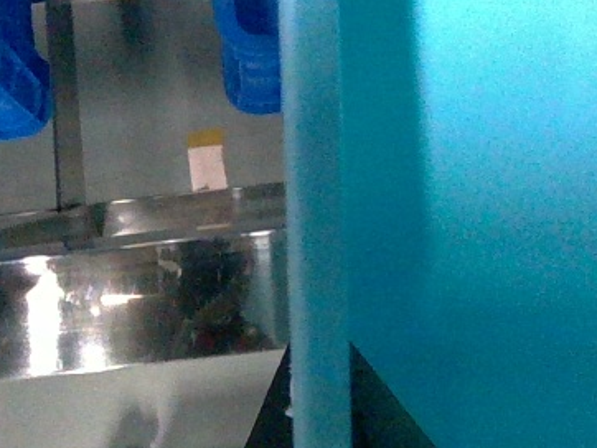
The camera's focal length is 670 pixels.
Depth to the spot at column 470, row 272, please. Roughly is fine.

About 6in from the camera.

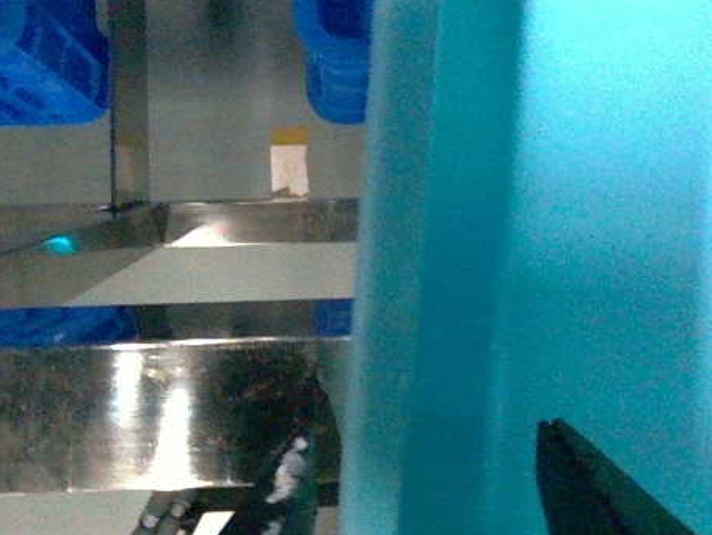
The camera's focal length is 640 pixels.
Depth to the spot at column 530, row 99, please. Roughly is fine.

About 6in from the camera.

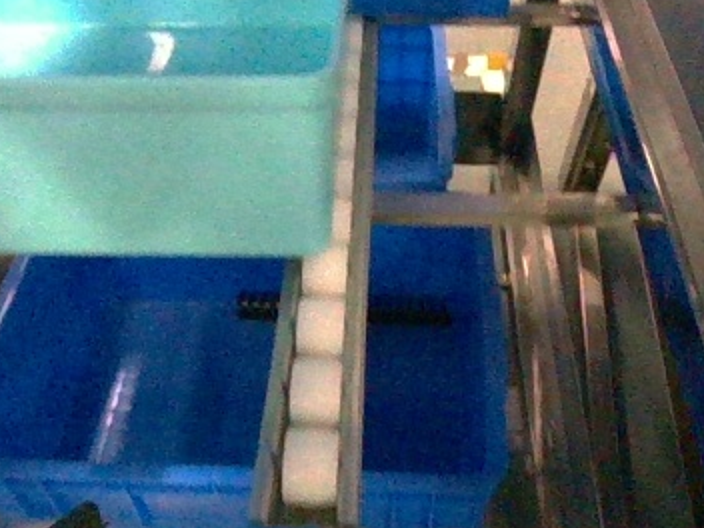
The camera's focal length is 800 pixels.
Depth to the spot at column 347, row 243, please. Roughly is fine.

About 16in from the camera.

